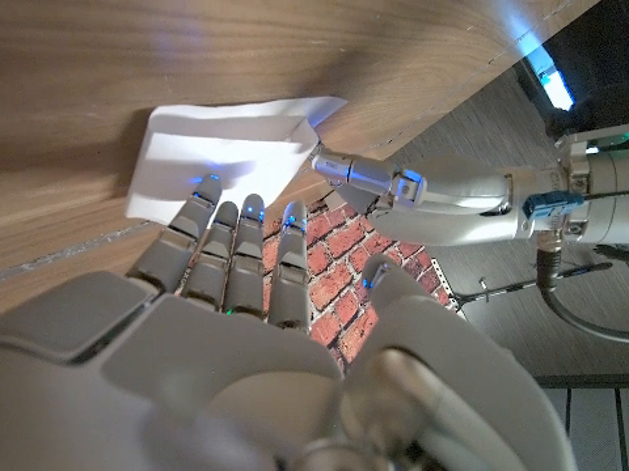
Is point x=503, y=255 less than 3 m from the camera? yes
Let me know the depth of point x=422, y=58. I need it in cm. 29.6 cm
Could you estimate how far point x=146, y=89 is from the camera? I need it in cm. 12.2 cm
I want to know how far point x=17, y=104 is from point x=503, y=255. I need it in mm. 2179 mm
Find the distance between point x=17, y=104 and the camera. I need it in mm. 92 mm
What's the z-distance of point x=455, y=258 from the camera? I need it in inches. 80.8 in
